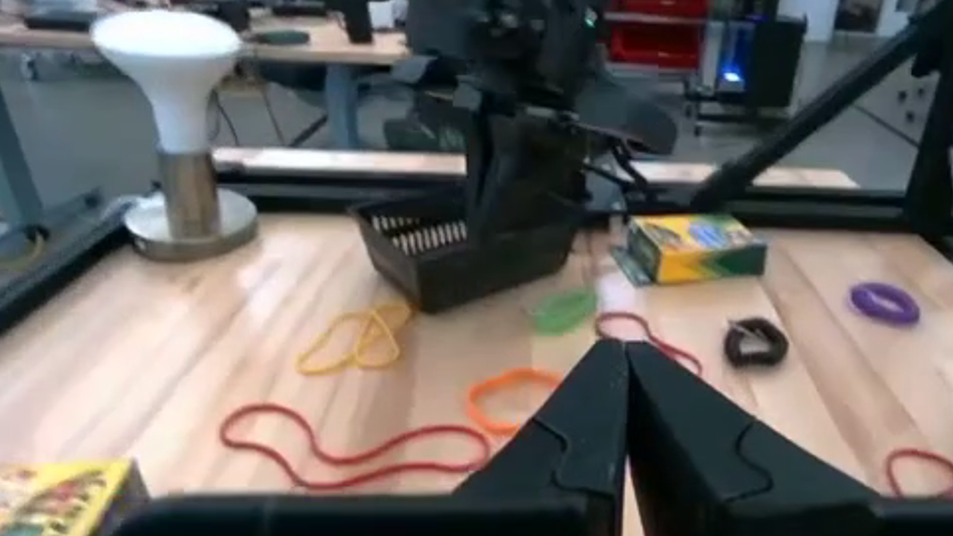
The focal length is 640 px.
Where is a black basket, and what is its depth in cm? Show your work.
Location: (447, 268)
Edge pixels: (375, 263), (577, 227)
Span in the image = √((577 - 375)² + (263 - 227)²) = 205 px
Real span ≈ 15.8 cm
Depth = focal length · real span / span in the image = 640 · 15.8 / 205 = 49.3 cm
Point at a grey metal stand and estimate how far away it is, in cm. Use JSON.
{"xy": [30, 216], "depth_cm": 225.4}
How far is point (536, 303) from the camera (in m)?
0.479
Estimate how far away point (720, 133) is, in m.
3.556
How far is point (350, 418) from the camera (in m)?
0.361
